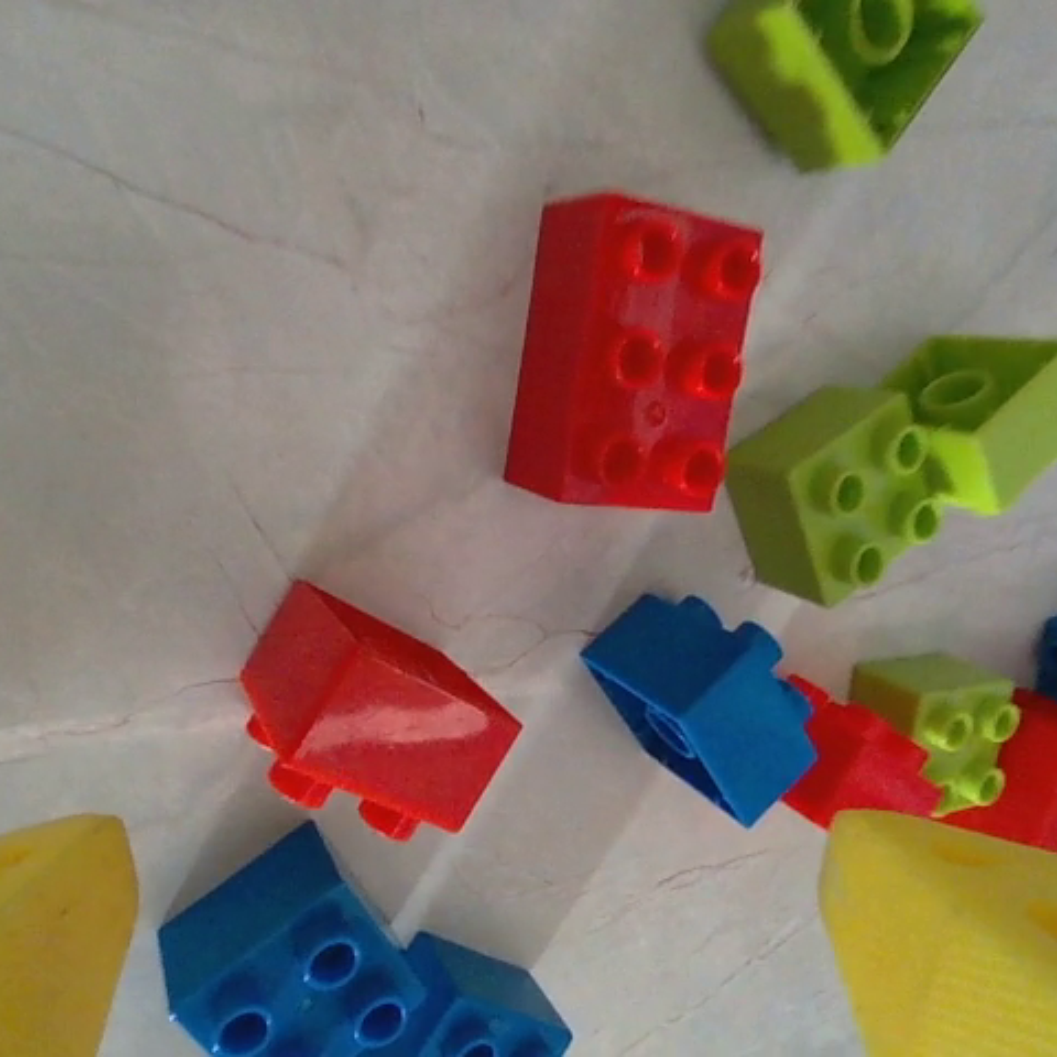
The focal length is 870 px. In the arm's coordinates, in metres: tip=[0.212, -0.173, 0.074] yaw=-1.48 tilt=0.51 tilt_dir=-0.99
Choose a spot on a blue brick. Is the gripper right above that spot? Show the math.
Blue brick: at (694, 688)
Going straight down, the gripper lands at: (381, 747)
Gap right in the image ≈ 0.057 m
Gap up in the image ≈ -0.003 m
Image right, in the arm's axes = (cos(yaw), sin(yaw)) = (cos(-1.48), sin(-1.48)) = (0.091, -0.996)
Image up, in the arm's axes = (-sin(yaw), cos(yaw)) = (0.996, 0.091)
Move = gap right · image right + gap up · image up = 0.057 · (0.091, -0.996) + (-0.003) · (0.996, 0.091) = (0.002, -0.057) m
Target = tip + move = (0.212, -0.173) + (0.002, -0.057) = (0.214, -0.230) m
Length of the move = √(0.002² + (-0.057)²) = 0.057 m
Lined up (within 0.02 m)? 0.057 ≥ 0.02, so no
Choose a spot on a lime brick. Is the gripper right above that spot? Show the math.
Lime brick: at (831, 494)
Going straight down, the gripper lands at: (381, 747)
Gap right in the image ≈ 0.088 m
Gap up in the image ≈ 0.027 m
Image right, in the arm's axes = (cos(yaw), sin(yaw)) = (cos(-1.48), sin(-1.48)) = (0.091, -0.996)
Image up, in the arm's axes = (-sin(yaw), cos(yaw)) = (0.996, 0.091)
Move = gap right · image right + gap up · image up = 0.088 · (0.091, -0.996) + 0.027 · (0.996, 0.091) = (0.035, -0.085) m
Target = tip + move = (0.212, -0.173) + (0.035, -0.085) = (0.247, -0.258) m
Length of the move = √(0.035² + (-0.085)²) = 0.092 m
Lined up (within 0.02 m)? 0.092 ≥ 0.02, so no
